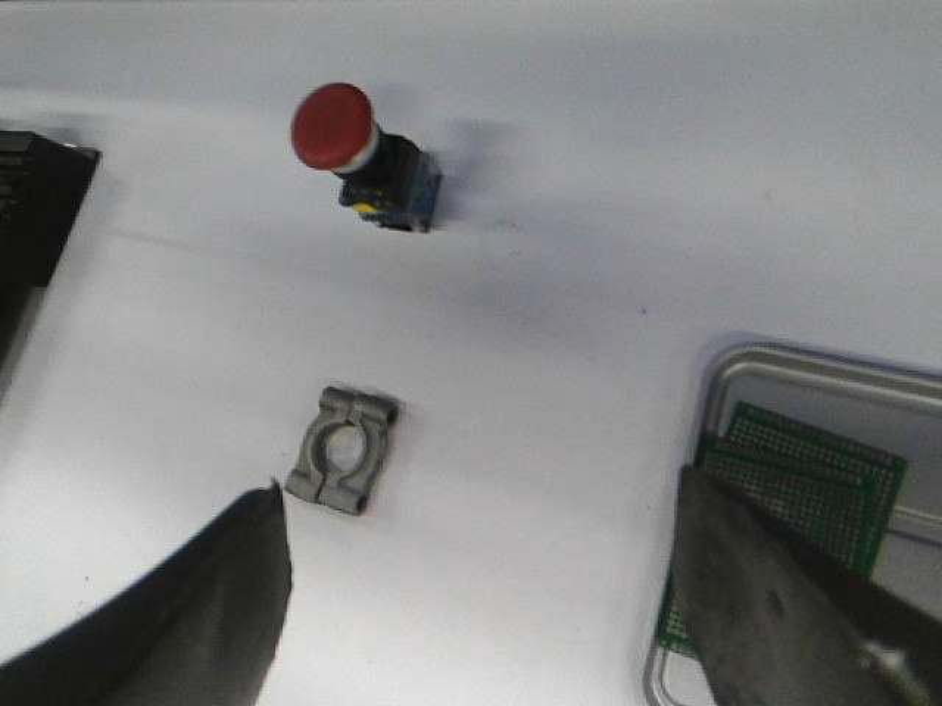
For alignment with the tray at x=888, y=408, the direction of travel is right.
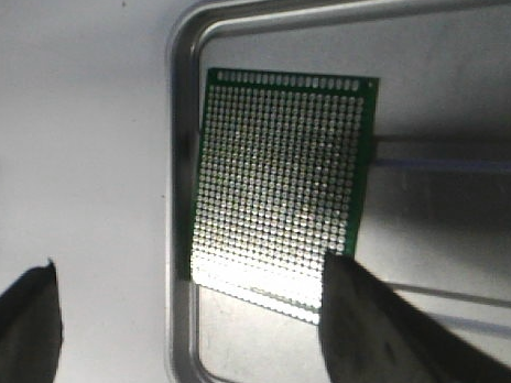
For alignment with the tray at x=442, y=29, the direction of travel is right.
